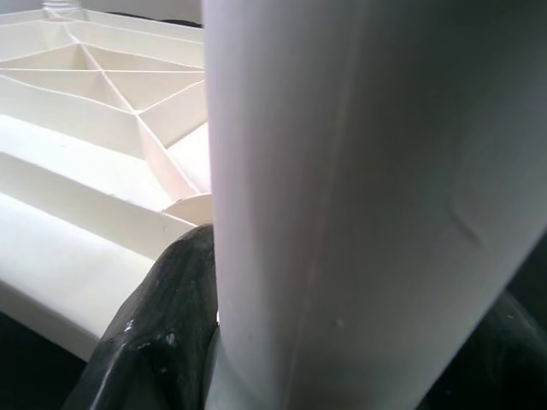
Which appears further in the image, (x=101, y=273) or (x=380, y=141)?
(x=101, y=273)

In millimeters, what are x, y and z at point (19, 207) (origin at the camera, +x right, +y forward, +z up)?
(-131, 177, -3)

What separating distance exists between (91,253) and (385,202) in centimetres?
14.8

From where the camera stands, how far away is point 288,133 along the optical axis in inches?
1.83

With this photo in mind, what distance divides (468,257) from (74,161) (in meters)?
0.230

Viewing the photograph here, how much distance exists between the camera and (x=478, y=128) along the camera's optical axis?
42 millimetres

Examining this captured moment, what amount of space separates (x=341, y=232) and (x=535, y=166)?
27 mm

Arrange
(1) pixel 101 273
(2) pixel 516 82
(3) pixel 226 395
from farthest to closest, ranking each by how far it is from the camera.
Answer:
(1) pixel 101 273, (3) pixel 226 395, (2) pixel 516 82

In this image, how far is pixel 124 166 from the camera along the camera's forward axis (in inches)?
8.62

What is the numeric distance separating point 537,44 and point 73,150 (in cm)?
25.1

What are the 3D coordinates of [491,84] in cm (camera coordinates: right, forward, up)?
(2.5, 3.9, 1.3)

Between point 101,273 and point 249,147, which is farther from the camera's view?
point 101,273

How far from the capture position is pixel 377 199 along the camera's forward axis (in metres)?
0.046

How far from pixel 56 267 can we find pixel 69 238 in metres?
0.019

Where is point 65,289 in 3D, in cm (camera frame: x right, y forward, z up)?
(-8.4, 13.9, -3.6)

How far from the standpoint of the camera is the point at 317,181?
1.87 inches

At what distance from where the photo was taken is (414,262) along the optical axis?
0.051 meters

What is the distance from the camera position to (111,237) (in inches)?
6.52

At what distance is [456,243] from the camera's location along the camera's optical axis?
0.050 meters

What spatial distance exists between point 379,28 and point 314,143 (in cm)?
1.5

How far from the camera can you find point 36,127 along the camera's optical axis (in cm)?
25.0

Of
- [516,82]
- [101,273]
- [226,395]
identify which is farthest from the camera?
[101,273]

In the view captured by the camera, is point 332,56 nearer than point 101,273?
Yes
